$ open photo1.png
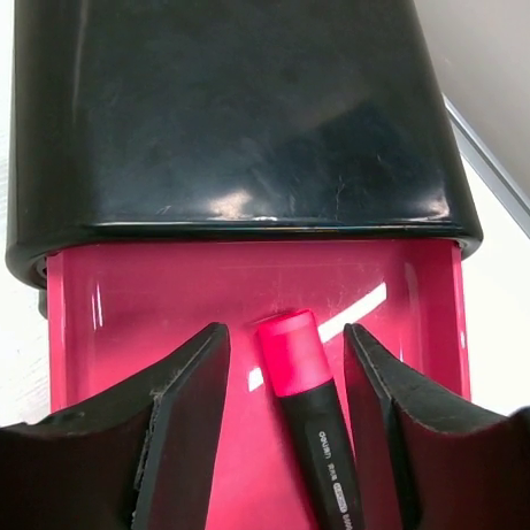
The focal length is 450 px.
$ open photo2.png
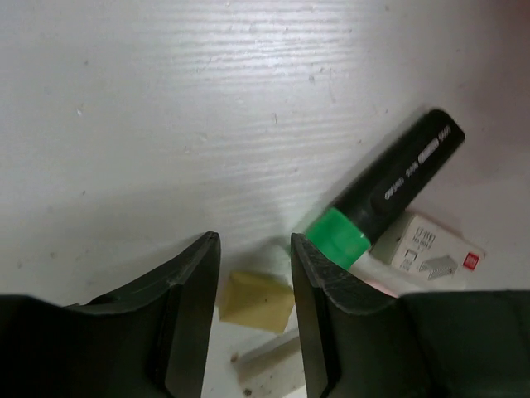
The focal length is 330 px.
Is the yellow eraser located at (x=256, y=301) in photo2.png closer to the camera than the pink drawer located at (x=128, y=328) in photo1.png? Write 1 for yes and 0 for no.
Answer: 1
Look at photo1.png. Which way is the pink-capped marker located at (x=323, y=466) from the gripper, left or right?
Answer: Right.
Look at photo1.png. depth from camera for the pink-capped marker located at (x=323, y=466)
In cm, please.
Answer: Around 20.1 cm.
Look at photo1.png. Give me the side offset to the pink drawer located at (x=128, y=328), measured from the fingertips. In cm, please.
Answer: Left by 6.5 cm.
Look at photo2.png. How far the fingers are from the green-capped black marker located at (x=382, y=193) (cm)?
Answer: Around 6.4 cm.
